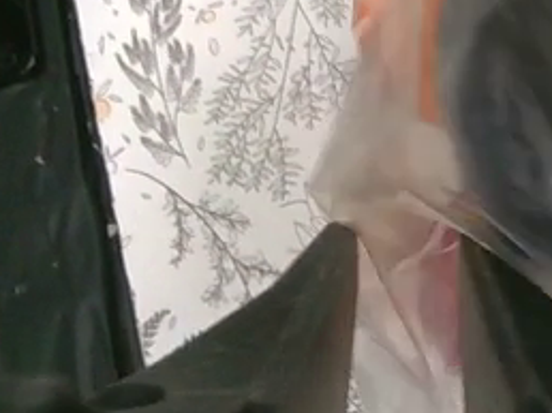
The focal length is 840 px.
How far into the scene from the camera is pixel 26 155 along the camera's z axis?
41.5cm

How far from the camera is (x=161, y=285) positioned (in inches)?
14.94

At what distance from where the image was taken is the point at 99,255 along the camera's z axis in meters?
0.393

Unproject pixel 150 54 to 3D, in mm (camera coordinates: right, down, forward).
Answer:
(-58, -72, 407)

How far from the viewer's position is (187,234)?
38.2cm

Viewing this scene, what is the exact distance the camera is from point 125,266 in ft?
1.265

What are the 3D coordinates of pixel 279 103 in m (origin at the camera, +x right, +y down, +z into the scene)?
(0.002, -0.047, 0.384)

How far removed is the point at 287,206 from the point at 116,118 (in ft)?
0.308

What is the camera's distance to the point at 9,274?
40.3cm

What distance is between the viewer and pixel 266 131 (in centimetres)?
38.2

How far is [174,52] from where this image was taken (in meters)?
0.404

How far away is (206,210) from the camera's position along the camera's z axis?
15.03 inches

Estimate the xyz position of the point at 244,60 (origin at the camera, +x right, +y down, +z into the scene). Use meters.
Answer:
(-0.014, -0.068, 0.393)
